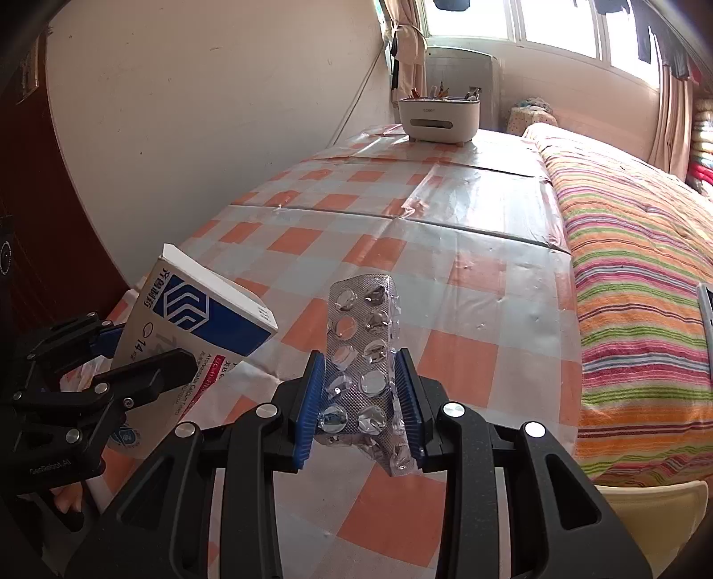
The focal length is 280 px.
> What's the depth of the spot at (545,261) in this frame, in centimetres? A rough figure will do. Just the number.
25
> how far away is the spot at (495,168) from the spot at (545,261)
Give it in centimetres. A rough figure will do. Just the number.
30
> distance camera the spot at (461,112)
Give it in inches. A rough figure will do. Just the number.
20
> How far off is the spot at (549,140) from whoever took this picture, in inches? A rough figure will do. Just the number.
26
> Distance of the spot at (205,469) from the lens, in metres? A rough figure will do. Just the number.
0.06
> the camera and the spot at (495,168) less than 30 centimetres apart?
No.
